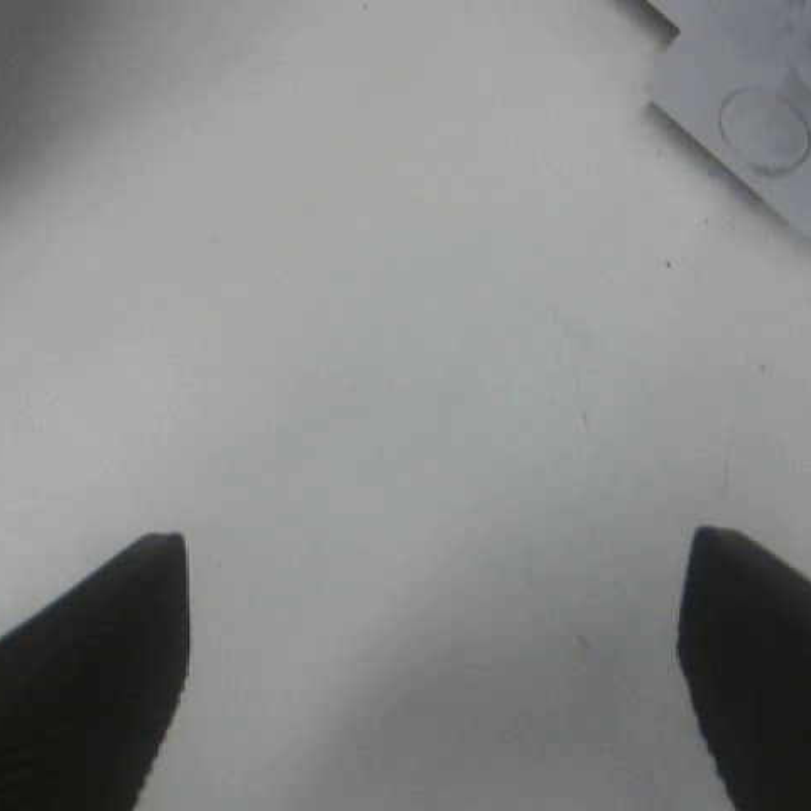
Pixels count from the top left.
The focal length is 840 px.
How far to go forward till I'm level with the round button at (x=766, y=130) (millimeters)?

about 219 mm

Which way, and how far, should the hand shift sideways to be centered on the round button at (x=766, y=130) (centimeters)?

right: 12.5 cm

